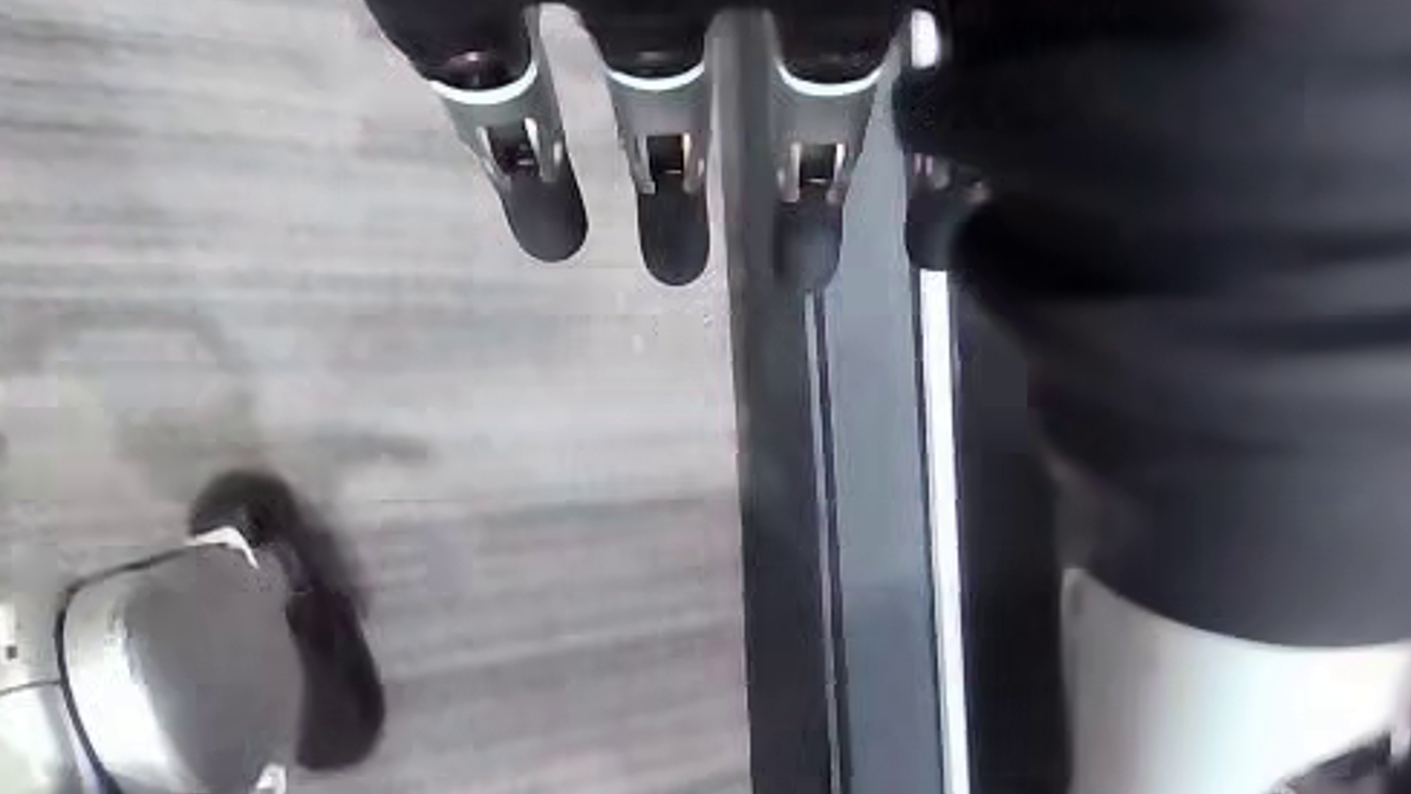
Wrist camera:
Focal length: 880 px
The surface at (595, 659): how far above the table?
0 mm
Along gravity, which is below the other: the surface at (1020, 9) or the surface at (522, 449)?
the surface at (522, 449)
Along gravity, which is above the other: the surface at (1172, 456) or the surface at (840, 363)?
the surface at (1172, 456)
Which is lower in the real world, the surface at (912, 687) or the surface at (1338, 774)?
the surface at (912, 687)
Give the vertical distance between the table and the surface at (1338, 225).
611 mm
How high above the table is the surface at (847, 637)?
147 mm
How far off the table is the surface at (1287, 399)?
605 mm
